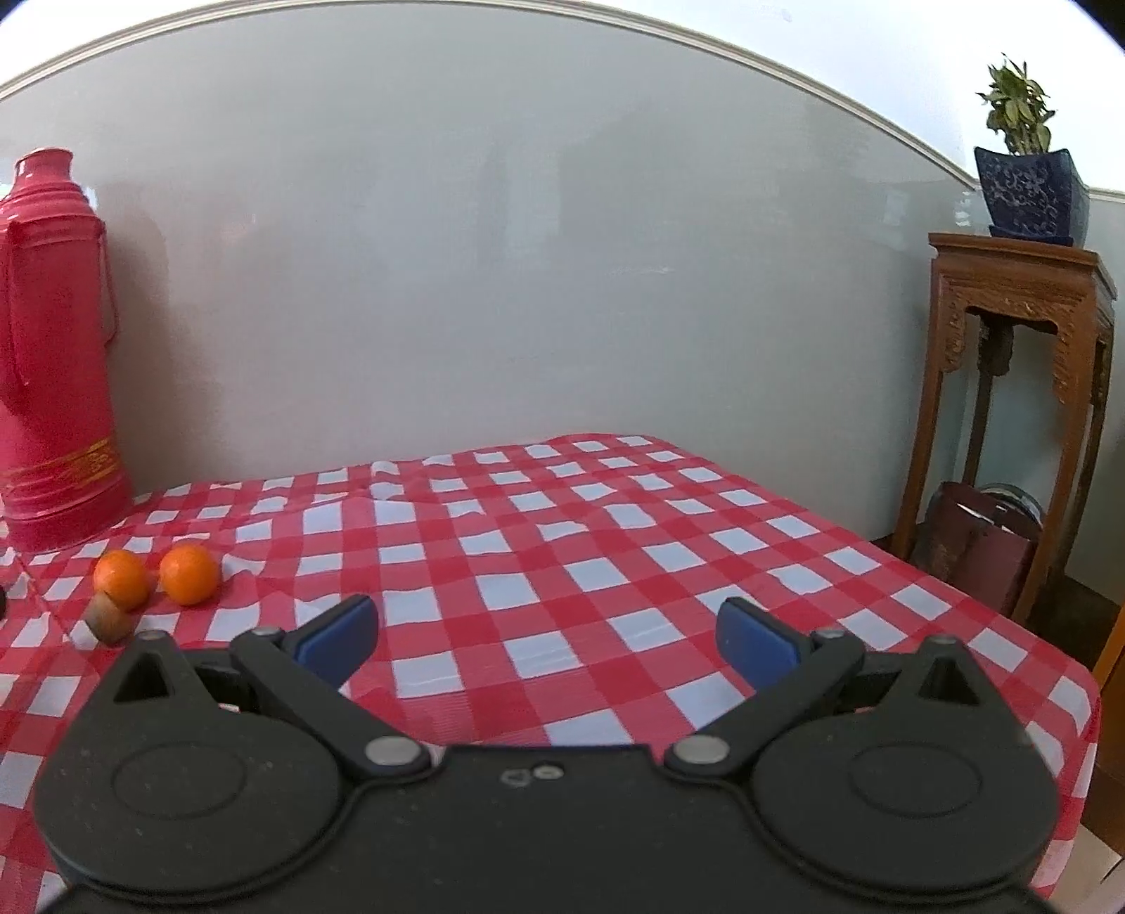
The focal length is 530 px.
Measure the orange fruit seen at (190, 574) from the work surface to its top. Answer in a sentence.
As it sits, the orange fruit seen at (190, 574) is 3.3 cm tall.
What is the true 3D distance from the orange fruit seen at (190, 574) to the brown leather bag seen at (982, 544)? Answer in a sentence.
A string stretched from the orange fruit seen at (190, 574) to the brown leather bag seen at (982, 544) would measure 93.3 cm.
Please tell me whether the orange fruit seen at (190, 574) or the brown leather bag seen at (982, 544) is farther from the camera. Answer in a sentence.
When the orange fruit seen at (190, 574) and the brown leather bag seen at (982, 544) are compared by camera distance, the farther is the brown leather bag.
